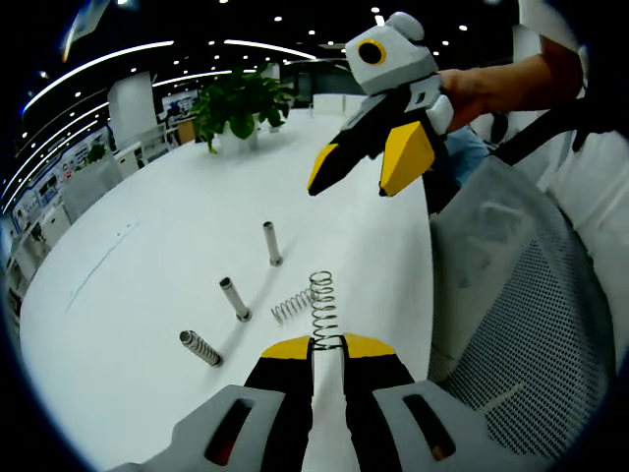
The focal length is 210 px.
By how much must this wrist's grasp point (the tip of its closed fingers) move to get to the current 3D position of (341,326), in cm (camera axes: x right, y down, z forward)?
(1.6, 2.9, 8.2)

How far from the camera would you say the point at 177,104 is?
12.525 feet

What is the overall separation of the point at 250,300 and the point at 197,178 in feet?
1.474

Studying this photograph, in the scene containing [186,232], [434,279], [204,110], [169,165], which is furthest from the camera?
[169,165]

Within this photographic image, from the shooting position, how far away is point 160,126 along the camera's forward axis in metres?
1.824

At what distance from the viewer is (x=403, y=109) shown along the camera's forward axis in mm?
159

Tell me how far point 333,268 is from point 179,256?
0.236 meters

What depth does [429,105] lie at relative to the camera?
0.103 metres

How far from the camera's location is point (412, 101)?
0.391ft

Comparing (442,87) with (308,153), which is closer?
(442,87)

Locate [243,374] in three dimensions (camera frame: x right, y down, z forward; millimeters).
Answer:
(-73, 125, 155)

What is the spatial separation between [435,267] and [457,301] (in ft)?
0.244

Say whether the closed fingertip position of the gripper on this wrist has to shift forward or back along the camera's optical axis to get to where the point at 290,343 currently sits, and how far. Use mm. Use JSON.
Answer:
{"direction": "back", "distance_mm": 22}

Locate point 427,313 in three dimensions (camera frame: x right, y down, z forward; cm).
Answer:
(11.8, 8.1, 20.3)

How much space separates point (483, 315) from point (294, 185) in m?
0.400

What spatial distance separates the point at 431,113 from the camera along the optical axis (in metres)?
0.104

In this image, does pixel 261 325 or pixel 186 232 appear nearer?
pixel 261 325

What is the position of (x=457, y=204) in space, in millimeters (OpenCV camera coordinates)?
(213, -57, 274)

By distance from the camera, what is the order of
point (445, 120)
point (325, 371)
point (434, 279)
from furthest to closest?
point (434, 279) → point (325, 371) → point (445, 120)

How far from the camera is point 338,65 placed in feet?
14.008

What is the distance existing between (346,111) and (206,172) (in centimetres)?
110.0

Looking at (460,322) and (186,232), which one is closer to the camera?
(460,322)

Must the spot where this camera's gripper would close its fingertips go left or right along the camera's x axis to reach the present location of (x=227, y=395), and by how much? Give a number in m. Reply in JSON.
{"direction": "left", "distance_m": 0.035}

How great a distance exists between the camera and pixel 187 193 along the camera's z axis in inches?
16.72

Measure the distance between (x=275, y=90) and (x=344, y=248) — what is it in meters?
0.544

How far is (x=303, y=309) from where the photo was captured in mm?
212

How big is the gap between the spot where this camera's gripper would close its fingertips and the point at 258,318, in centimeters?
11.5
